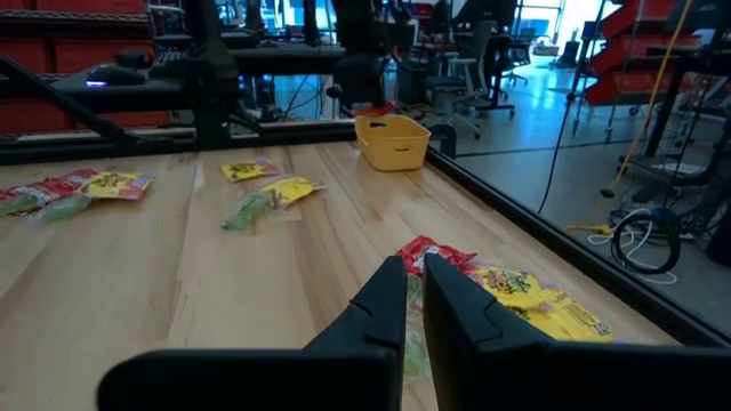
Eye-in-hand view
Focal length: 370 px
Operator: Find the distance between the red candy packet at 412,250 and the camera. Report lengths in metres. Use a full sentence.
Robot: The z-distance from the camera to the red candy packet at 412,250 is 0.387 meters.
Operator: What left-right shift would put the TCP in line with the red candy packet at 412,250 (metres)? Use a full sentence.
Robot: Relative to the jaws, the side-to-side position of the red candy packet at 412,250 is 0.034 meters to the right.
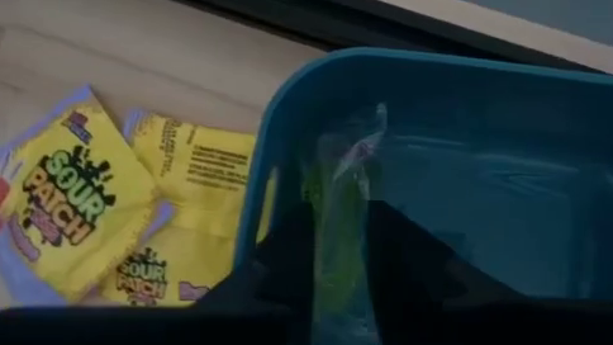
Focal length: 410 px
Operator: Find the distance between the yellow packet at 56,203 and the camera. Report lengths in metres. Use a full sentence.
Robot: The z-distance from the camera to the yellow packet at 56,203 is 0.168 meters.
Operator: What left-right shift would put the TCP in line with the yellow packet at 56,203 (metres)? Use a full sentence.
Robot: Relative to the jaws, the side-to-side position of the yellow packet at 56,203 is 0.107 meters to the left.
